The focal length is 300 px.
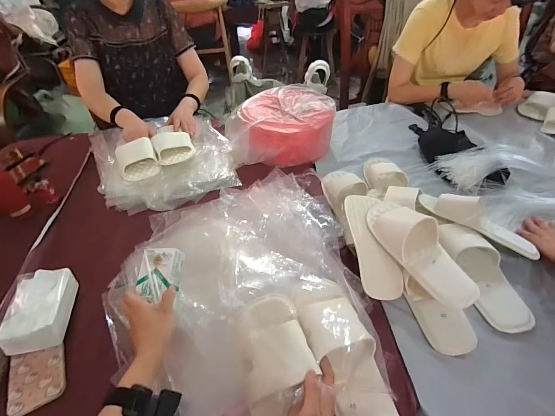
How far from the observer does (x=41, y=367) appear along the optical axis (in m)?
0.504

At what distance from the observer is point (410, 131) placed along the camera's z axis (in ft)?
3.062

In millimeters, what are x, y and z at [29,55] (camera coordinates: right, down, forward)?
(-1748, -1076, 2111)

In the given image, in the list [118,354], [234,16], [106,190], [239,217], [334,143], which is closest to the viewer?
[118,354]

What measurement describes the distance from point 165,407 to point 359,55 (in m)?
1.448

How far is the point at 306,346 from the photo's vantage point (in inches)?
18.28

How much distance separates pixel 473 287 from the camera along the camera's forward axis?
520mm

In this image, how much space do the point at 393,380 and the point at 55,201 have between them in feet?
2.834

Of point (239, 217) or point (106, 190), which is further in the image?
point (106, 190)

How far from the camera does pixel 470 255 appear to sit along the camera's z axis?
1.961 ft

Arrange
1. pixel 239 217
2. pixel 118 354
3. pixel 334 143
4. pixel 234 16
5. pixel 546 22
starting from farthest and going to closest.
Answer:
pixel 234 16 > pixel 546 22 > pixel 334 143 > pixel 239 217 > pixel 118 354

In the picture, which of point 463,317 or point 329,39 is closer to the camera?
point 463,317

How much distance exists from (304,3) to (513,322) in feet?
7.148

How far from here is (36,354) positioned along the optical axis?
51.8 cm

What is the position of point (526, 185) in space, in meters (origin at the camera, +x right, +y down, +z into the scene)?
(0.606, -0.055, 0.728)

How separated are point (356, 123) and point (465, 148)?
33.4cm

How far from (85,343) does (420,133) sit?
993mm

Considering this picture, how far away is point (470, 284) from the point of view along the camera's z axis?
20.67 inches

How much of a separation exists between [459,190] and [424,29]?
0.613 meters

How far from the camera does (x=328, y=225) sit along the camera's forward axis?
2.265ft

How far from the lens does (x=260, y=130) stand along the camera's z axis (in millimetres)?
831

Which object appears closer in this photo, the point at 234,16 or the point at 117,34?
the point at 117,34

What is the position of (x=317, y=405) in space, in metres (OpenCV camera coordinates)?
(0.052, 0.260, 0.393)
